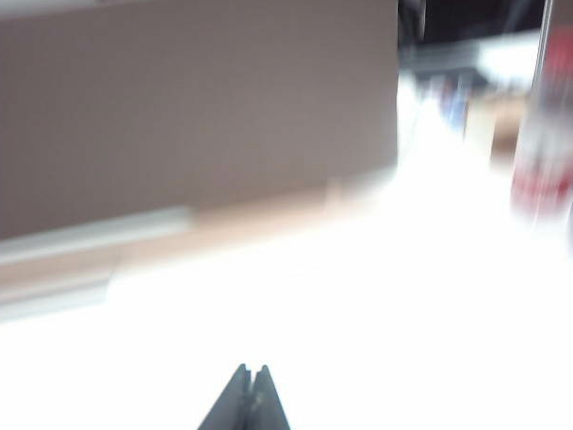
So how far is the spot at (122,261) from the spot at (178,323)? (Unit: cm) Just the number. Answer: 18.4
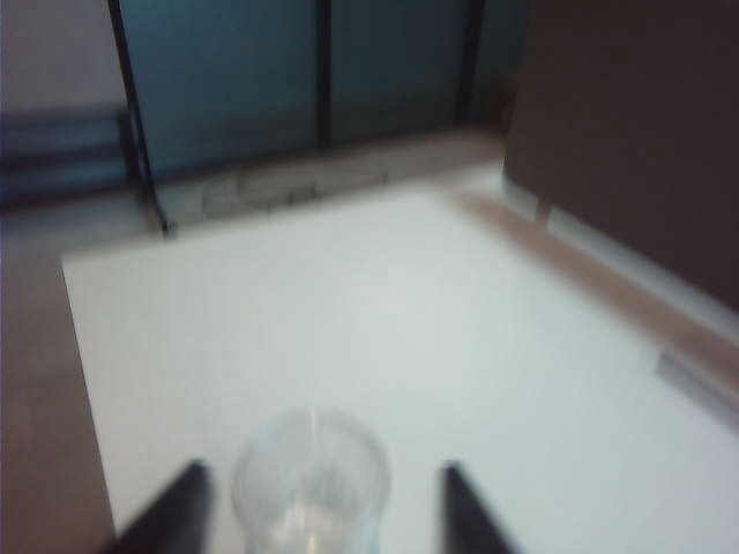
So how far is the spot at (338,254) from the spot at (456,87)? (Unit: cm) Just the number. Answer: 282.6
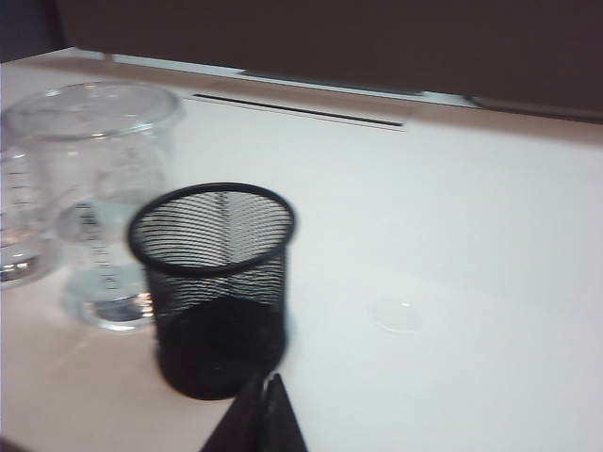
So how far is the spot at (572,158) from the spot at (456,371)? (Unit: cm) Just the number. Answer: 43.2
